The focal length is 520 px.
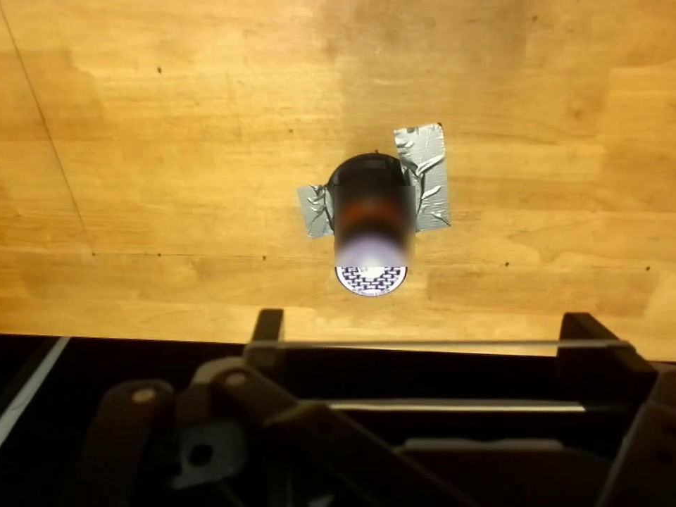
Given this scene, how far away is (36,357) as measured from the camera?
950 mm

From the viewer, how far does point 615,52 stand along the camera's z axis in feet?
1.556

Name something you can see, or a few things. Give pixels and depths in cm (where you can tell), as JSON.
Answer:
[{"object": "pale rubber band", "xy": [418, 344]}, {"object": "cup", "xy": [370, 281], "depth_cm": 46.9}]

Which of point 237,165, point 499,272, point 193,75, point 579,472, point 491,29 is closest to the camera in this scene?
point 579,472

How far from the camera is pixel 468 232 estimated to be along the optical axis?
60.1 centimetres

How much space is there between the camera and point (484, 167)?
0.552 meters

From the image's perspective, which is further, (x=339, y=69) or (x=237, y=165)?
(x=237, y=165)

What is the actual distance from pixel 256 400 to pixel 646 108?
53.2cm

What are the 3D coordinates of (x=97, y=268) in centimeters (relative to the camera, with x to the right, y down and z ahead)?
(-31.9, 2.0, 67.7)

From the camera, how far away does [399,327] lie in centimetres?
69.7

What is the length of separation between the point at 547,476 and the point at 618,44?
49.3cm

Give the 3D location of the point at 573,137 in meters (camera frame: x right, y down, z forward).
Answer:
(0.236, -0.116, 0.525)

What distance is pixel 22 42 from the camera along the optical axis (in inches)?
19.94

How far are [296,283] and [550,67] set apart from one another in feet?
1.226

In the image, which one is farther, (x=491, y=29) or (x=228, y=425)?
(x=491, y=29)

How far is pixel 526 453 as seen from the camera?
0.096m

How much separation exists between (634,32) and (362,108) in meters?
0.249

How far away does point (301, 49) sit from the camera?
491 millimetres
